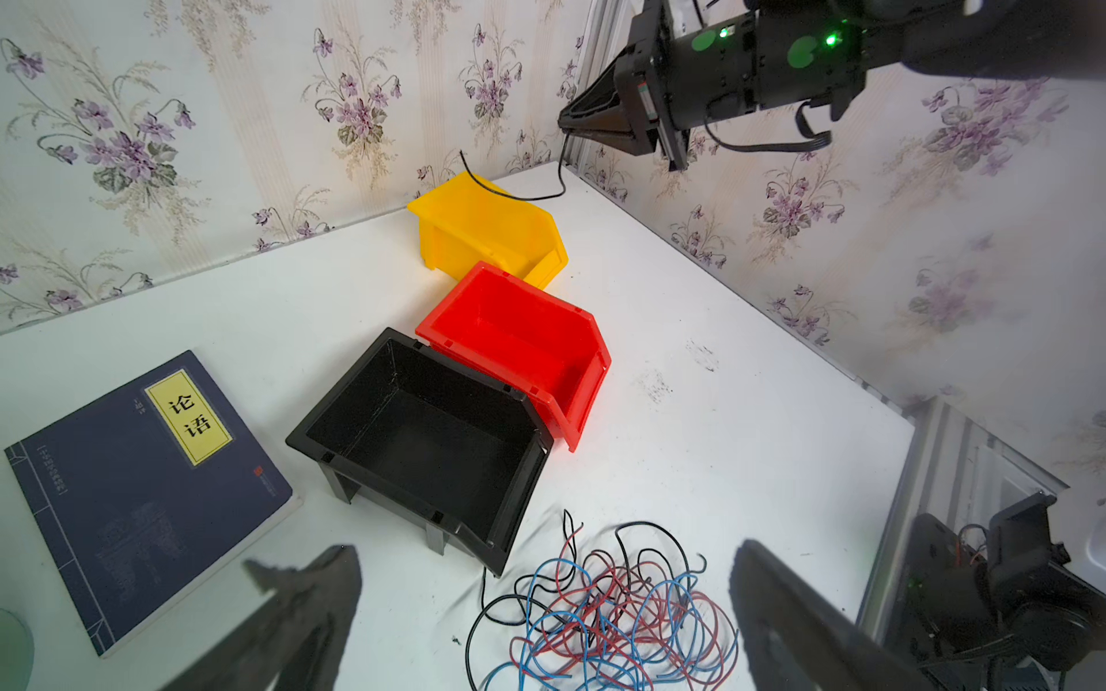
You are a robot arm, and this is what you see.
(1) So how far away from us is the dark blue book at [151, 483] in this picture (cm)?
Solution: 30.1 cm
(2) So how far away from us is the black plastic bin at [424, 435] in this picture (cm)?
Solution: 37.7 cm
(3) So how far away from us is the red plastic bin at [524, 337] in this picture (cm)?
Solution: 46.5 cm
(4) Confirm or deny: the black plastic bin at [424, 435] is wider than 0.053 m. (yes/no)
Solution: yes
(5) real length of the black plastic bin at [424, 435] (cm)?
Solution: 18.2 cm
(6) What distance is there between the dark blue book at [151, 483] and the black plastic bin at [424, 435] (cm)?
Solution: 20.4 cm
